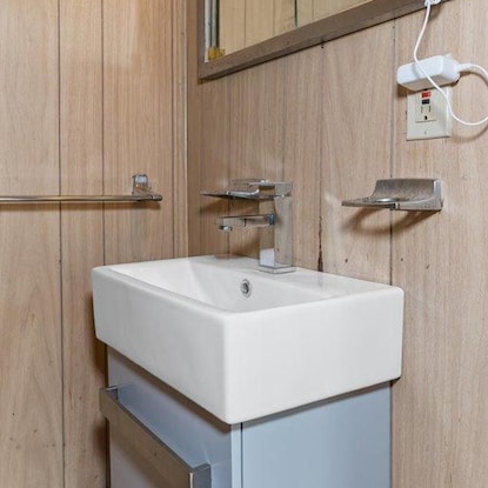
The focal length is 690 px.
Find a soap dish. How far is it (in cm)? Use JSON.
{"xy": [402, 195], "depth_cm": 96.8}
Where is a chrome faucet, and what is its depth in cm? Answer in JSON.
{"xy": [265, 218], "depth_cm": 115.4}
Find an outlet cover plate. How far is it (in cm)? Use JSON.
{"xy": [428, 115], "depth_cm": 94.1}
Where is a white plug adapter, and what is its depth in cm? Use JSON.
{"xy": [430, 69], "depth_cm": 90.5}
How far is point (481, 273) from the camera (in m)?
0.89
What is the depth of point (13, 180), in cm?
130.6
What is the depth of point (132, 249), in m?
1.44
